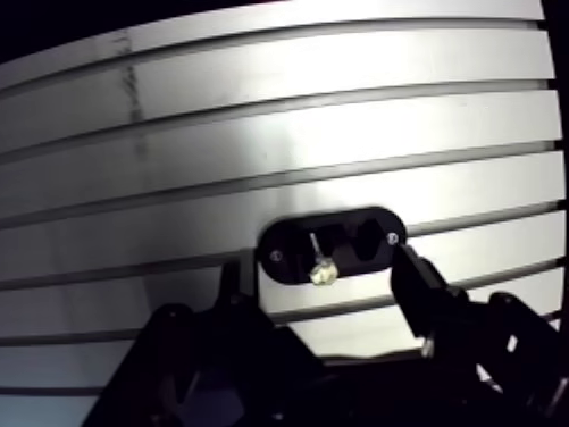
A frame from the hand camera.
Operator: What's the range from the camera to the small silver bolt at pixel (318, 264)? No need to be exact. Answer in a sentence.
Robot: Judging by eye, the small silver bolt at pixel (318, 264) is 26 cm from the camera.
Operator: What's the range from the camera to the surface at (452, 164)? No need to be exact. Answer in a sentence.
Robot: Judging by eye, the surface at (452, 164) is 30 cm from the camera.
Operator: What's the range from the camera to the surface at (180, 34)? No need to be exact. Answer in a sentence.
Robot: Judging by eye, the surface at (180, 34) is 28 cm from the camera.
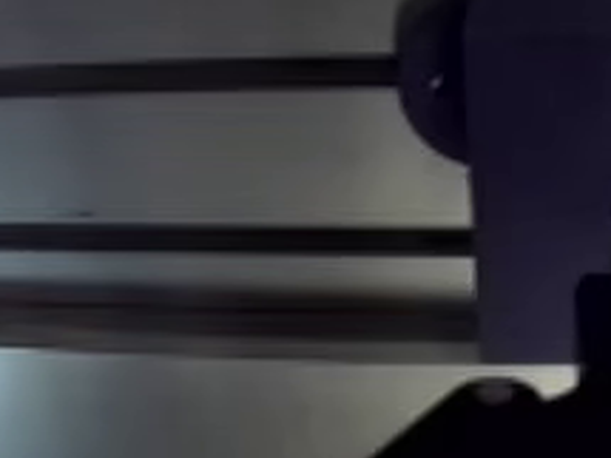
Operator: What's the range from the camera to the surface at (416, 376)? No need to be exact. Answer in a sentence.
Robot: Judging by eye, the surface at (416, 376) is 31 cm from the camera.
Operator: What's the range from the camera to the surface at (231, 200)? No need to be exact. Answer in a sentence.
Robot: Judging by eye, the surface at (231, 200) is 30 cm from the camera.
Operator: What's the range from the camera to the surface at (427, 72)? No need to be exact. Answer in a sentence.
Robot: Judging by eye, the surface at (427, 72) is 26 cm from the camera.
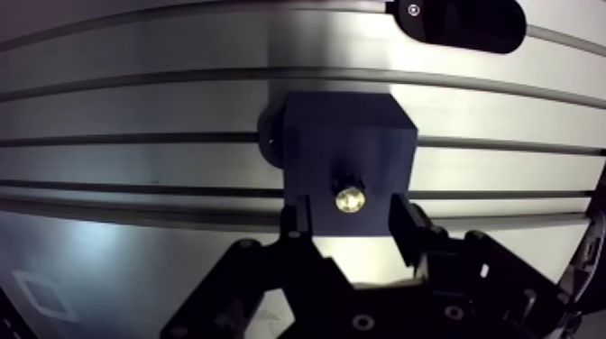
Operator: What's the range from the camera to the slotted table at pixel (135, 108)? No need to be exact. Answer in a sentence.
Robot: Judging by eye, the slotted table at pixel (135, 108) is 25 cm from the camera.
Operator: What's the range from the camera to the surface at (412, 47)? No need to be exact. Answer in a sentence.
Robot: Judging by eye, the surface at (412, 47) is 22 cm from the camera.
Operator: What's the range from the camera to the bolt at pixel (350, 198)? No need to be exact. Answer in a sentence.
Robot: Judging by eye, the bolt at pixel (350, 198) is 19 cm from the camera.
